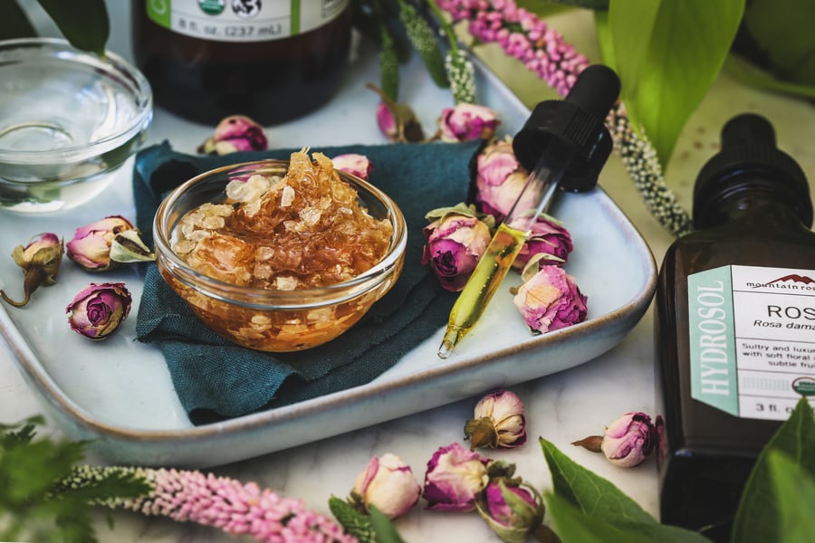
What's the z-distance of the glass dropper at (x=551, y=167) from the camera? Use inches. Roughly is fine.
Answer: About 17 inches.
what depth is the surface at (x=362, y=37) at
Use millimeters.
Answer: About 557 millimeters.
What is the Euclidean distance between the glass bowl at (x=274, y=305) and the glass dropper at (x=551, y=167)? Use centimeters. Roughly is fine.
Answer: About 11 centimeters.
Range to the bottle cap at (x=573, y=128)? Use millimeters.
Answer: About 429 millimeters.
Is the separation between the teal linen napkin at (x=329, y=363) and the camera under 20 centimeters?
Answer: No.
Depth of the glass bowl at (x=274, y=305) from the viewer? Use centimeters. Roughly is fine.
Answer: About 38 centimeters.
